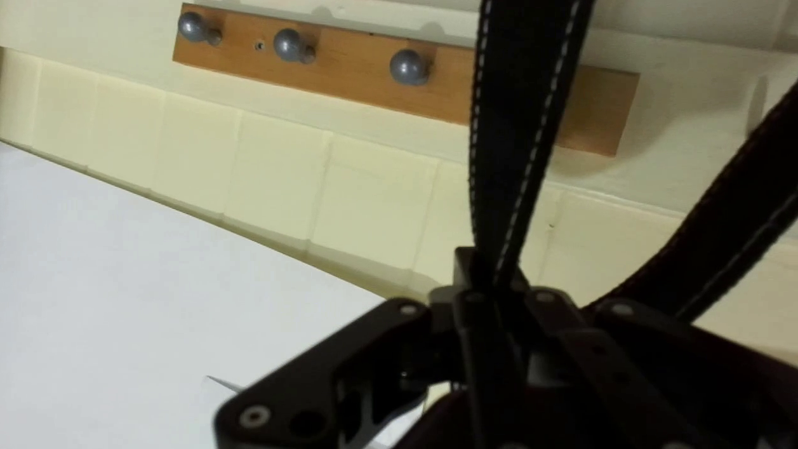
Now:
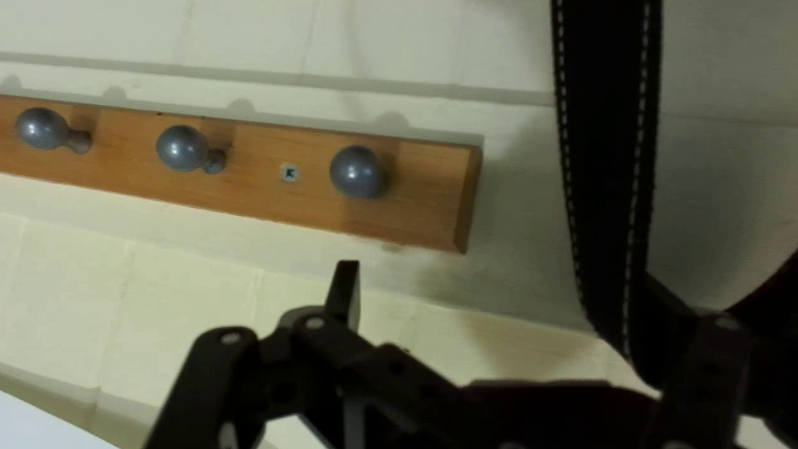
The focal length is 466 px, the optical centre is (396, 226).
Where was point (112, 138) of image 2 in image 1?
[331, 52]
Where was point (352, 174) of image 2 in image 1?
hidden
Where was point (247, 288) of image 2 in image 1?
[427, 174]
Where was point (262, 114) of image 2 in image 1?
[450, 37]
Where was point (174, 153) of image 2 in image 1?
[403, 71]
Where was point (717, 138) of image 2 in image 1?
out of view
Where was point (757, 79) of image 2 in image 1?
out of view
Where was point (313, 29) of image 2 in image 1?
out of view
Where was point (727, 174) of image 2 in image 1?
out of view
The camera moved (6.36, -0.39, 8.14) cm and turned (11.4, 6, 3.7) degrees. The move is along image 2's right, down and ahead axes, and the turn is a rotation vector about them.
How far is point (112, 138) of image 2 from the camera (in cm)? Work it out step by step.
In image 1: (331, 52)
Lens distortion: small
Without the rotation = (331, 52) rotated by (-11.4, -6, -3.7) degrees = (277, 155)
Shift in x = 277 − 112 = 165 px
Pixels from centre = 277 − 396 = -119 px
Depth = (focal length × move right − pixels from centre × move ahead) ÷ shift = (466 × 6.36 − (-119) × 8.14) ÷ 165 = (2963.76 − (-968.66)) ÷ 165 = 3932.42 ÷ 165 = 23.8 cm
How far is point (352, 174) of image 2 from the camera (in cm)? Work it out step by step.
In image 1: hidden, so can't triangulate
Estimated depth ≈ 16.9 cm
